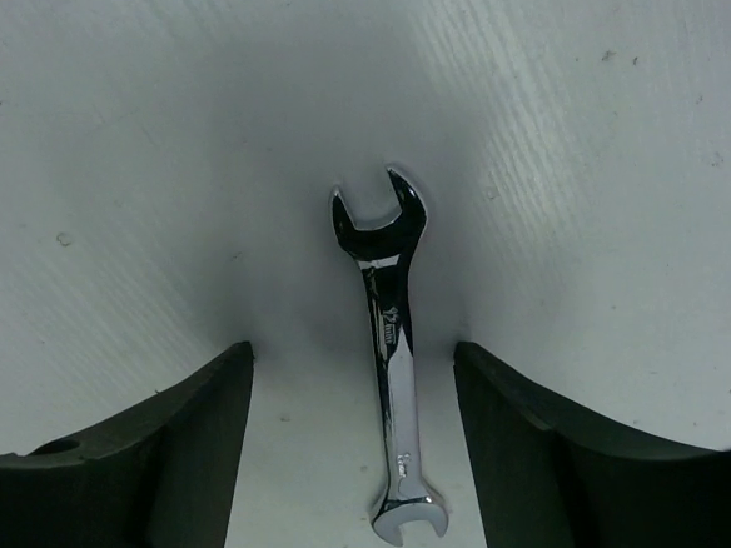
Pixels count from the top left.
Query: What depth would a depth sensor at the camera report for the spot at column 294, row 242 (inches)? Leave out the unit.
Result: 5.0
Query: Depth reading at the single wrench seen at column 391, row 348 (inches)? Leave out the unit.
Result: 5.5
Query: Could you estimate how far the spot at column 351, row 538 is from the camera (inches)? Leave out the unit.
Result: 7.6
